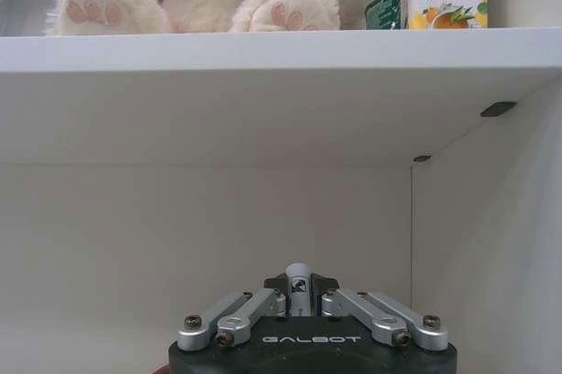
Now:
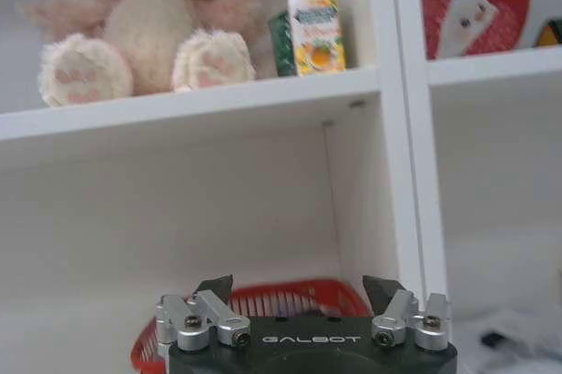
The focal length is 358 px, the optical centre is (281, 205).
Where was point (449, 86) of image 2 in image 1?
out of view
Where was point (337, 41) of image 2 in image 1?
[480, 8]
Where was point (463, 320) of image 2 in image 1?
out of view
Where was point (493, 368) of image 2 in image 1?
out of view
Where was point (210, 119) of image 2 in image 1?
[267, 96]
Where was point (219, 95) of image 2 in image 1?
[287, 41]
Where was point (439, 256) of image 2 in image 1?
out of view
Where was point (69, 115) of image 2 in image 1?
[57, 46]
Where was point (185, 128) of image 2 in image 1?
[230, 117]
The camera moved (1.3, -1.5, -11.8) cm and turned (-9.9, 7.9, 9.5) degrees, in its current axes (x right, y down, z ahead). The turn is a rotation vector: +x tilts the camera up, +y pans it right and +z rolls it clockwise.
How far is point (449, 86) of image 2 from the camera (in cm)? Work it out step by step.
In image 1: out of view, so can't triangulate
Depth by eye ≈ 28.0 cm
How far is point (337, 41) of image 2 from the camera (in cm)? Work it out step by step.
In image 1: (480, 8)
Lens distortion: small
Corrected for the turn = (480, 8) rotated by (9.9, -7.9, -9.5) degrees = (398, -95)
Disparity in y = -95 − 41 = -136 px
Pixels from centre = -95 − 205 = -300 px
Depth = (focal length × move down − pixels from centre × move ahead) ÷ disparity = (358 × (-1.5) − (-300) × (-11.8)) ÷ (-136) = (-537 − 3540) ÷ (-136) = -4077 ÷ (-136) = 30.0 cm
